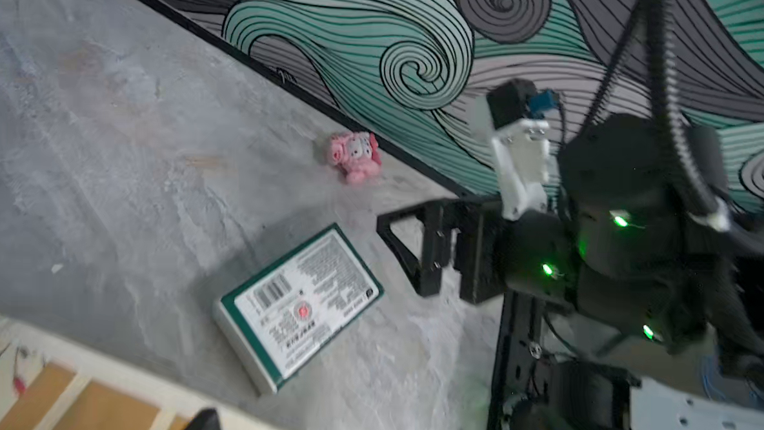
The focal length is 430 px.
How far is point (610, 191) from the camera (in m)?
0.207
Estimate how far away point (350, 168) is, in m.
0.548
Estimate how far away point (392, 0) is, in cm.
53.9
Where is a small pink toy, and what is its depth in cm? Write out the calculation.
Pixel: (354, 146)
Edge pixels: (329, 158), (380, 158)
Size in pixels = 380 − 329 = 51 px
True size ≈ 6.5 cm
Depth = focal length × true size / size in pixels = 430 × 6.5 / 51 = 54.8 cm
